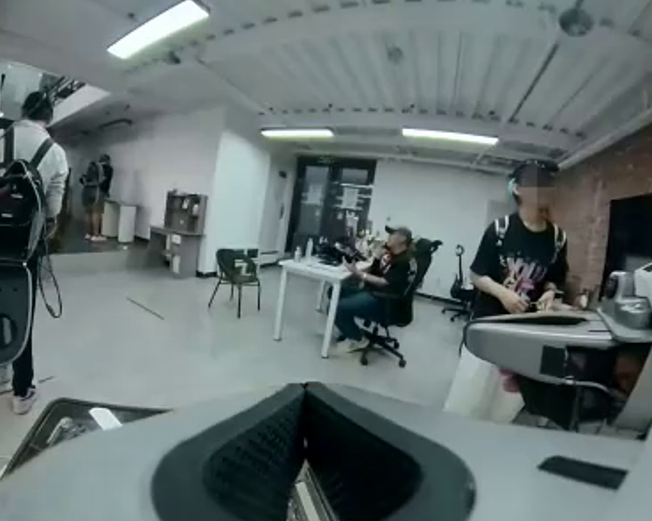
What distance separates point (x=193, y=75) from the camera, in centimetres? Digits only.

280.7

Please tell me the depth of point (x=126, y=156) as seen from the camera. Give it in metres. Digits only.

4.453

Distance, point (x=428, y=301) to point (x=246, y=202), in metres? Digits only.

3.880

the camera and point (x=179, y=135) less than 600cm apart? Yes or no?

Yes.

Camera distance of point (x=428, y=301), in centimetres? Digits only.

498.0

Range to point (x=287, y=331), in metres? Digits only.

2.727

